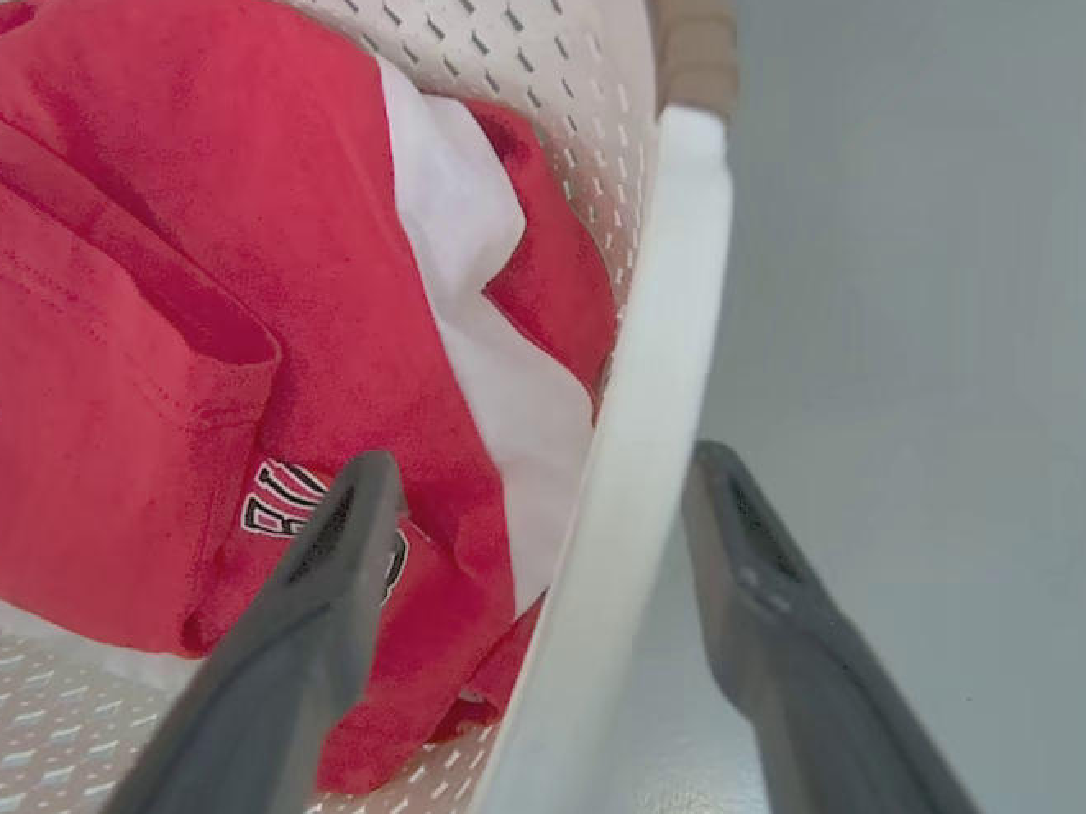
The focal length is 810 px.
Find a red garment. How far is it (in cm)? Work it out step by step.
Position in the image: (143, 335)
Edge pixels: (94, 637), (373, 63)
Size in pixels = √((373 − 94)² + (637 − 63)²) = 638 px
Physical size ≈ 15.5 cm
Distance from the camera = focal length × physical size / size in pixels = 810 × 15.5 / 638 = 19.7 cm
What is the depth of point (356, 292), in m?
0.183
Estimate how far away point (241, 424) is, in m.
0.182
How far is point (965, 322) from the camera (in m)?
0.242
